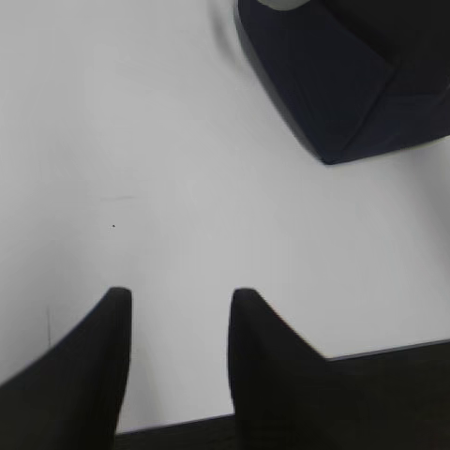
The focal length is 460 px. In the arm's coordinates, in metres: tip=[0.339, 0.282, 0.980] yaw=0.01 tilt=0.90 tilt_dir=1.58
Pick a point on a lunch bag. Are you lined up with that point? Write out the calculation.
Lunch bag: pixel (354, 84)
Spot straight below the gripper: (178, 425)
Gap right in the picture ≈ 0.133 m
Gap up in the picture ≈ 0.233 m
Picture right, in the arm's axes = (cos(yaw), sin(yaw)) = (cos(0.01), sin(0.01)) = (1.000, 0.010)
Picture up, in the arm's axes = (-sin(yaw), cos(yaw)) = (-0.010, 1.000)
Move = gap right × picture right + gap up × picture up = 0.133 × (1.000, 0.010) + 0.233 × (-0.010, 1.000) = (0.131, 0.234) m
Target = tip + move = (0.339, 0.282) + (0.131, 0.234) = (0.470, 0.516) m
Distance to move = √(0.131² + 0.234²) = 0.268 m
Lined up (within 0.02 m)? 0.268 ≥ 0.02, so no
